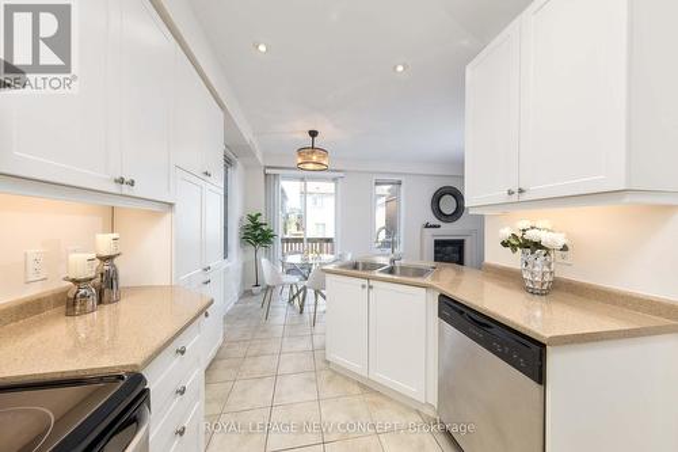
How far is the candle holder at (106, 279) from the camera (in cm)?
126.9
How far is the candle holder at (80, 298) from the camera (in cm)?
110.5
